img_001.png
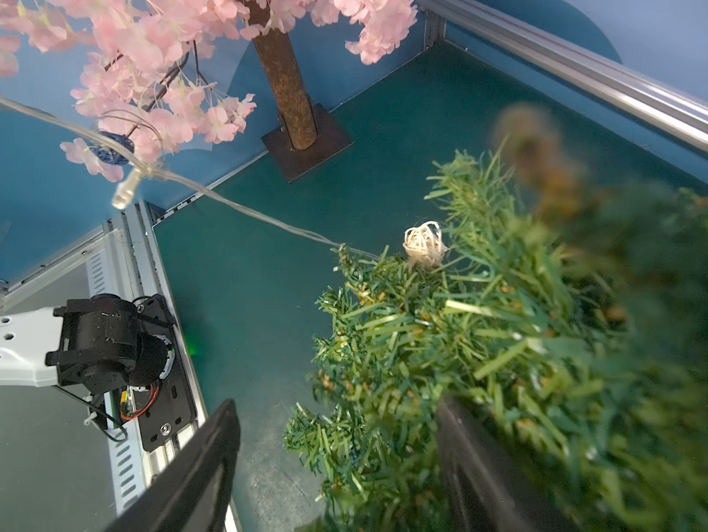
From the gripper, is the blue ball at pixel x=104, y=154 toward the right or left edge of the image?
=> left
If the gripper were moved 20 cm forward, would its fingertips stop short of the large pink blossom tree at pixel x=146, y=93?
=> yep
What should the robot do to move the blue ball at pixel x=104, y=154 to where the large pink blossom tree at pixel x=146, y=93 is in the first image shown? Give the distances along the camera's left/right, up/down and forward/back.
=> 5.4 cm right, 6.0 cm up and 1.1 cm back
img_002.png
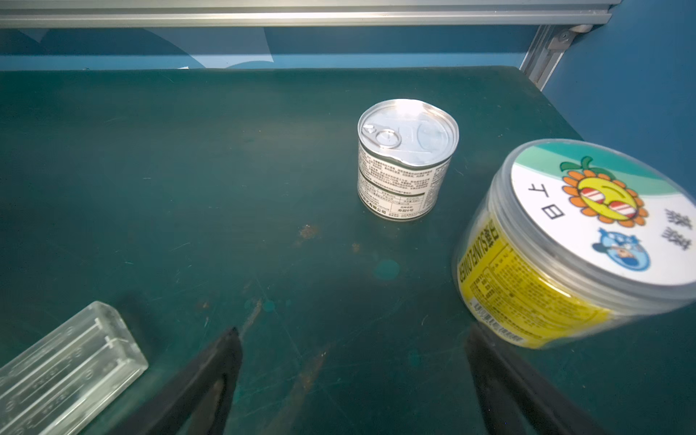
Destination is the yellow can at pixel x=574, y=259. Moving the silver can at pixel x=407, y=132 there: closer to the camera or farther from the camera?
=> closer
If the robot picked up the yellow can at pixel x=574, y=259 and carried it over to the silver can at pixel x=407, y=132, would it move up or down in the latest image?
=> up
